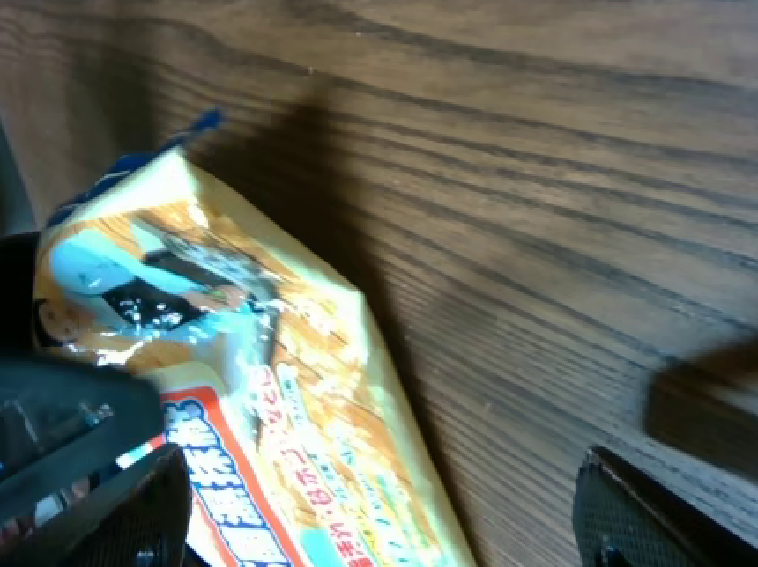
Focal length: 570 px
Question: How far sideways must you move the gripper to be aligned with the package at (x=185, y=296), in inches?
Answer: 1.9 inches left

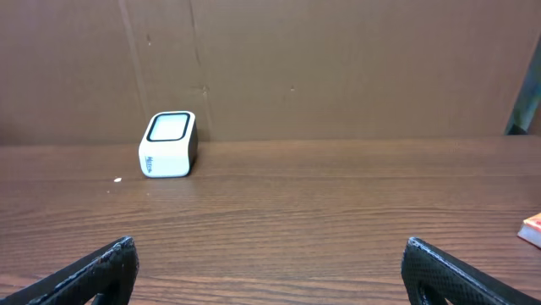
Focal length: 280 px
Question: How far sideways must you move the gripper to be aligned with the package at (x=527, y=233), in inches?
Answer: 12.4 inches right

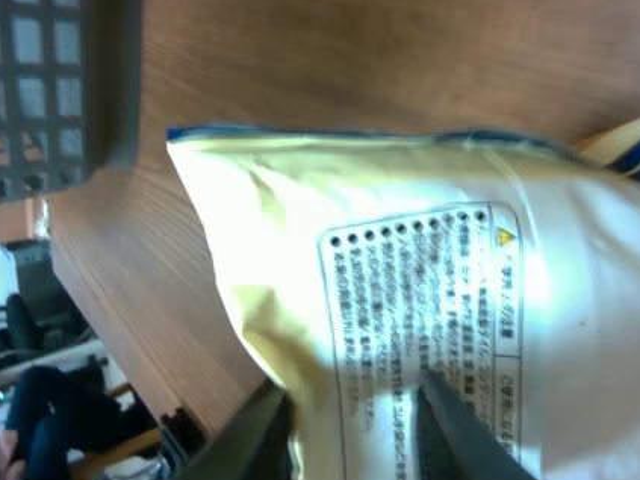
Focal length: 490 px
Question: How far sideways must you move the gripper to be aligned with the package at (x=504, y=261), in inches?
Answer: 1.1 inches right

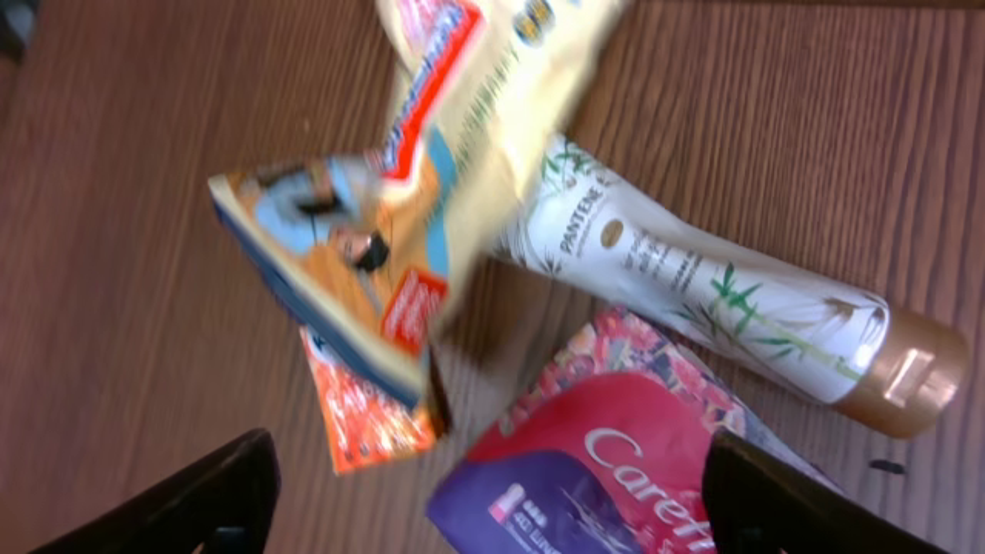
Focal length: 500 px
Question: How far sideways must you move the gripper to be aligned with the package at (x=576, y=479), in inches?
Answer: 1.3 inches right

